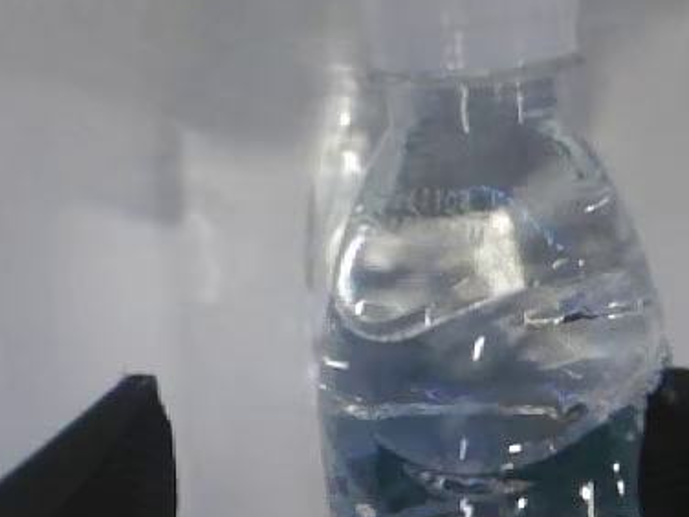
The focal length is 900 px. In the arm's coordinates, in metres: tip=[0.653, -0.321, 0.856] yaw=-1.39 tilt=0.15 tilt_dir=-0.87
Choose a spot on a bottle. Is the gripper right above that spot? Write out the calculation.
Bottle: at (484, 301)
Where the gripper would land: (391, 343)
Error right in the image ≈ 0.014 m
Error up in the image ≈ 0.007 m
Image right, in the arm's axes = (cos(yaw), sin(yaw)) = (cos(-1.39), sin(-1.39)) = (0.180, -0.984)
Image up, in the arm's axes = (-sin(yaw), cos(yaw)) = (0.984, 0.180)
Move = error right × image right + error up × image up = 0.014 × (0.180, -0.984) + 0.007 × (0.984, 0.180) = (0.009, -0.013) m
New position = tip + move = (0.653, -0.321) + (0.009, -0.013) = (0.662, -0.334) m
Distance to move = √(0.009² + (-0.013)²) = 0.016 m
Lined up (within 0.02 m)? 0.016 < 0.02, so yes
